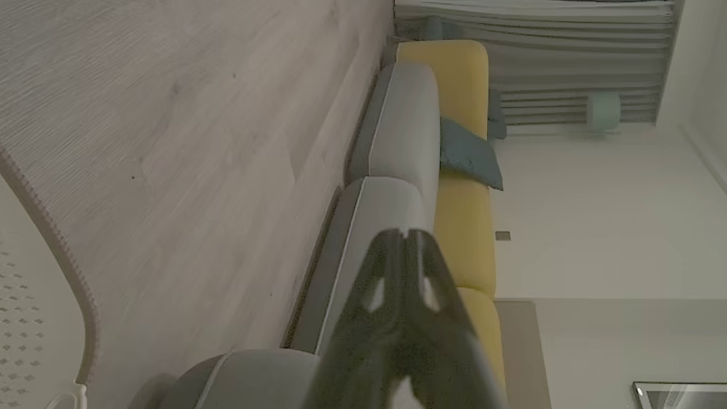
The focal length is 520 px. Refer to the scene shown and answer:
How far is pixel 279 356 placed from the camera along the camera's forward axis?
85.6 centimetres

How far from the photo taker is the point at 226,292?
1.138 metres

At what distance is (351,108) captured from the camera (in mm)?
2375

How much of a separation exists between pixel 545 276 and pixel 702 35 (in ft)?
8.760

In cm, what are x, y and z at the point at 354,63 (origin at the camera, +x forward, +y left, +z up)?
(243.0, 4.6, 67.7)

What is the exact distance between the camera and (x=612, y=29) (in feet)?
12.703

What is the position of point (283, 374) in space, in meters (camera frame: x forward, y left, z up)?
(0.810, 0.123, -0.261)

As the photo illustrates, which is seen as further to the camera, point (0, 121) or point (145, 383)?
point (145, 383)

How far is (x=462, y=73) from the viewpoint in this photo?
3192 millimetres

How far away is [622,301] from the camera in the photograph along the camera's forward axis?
271.4 cm

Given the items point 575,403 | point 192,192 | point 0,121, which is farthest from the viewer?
point 575,403

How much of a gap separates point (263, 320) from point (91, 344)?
832 mm

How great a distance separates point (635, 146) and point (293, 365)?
409.6 cm

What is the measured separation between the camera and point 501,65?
13.431 feet

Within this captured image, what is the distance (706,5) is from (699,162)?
1.257 meters

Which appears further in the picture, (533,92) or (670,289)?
(533,92)

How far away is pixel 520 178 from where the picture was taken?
374.7 centimetres

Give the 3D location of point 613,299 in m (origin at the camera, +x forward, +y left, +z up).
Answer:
(2.717, -1.376, -0.528)

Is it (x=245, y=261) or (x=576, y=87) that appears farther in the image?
(x=576, y=87)

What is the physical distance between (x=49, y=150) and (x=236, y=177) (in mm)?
536

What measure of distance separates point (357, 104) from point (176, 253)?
5.573 ft

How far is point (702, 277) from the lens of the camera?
2799 mm

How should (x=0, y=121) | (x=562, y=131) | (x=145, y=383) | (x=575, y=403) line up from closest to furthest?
1. (x=0, y=121)
2. (x=145, y=383)
3. (x=575, y=403)
4. (x=562, y=131)
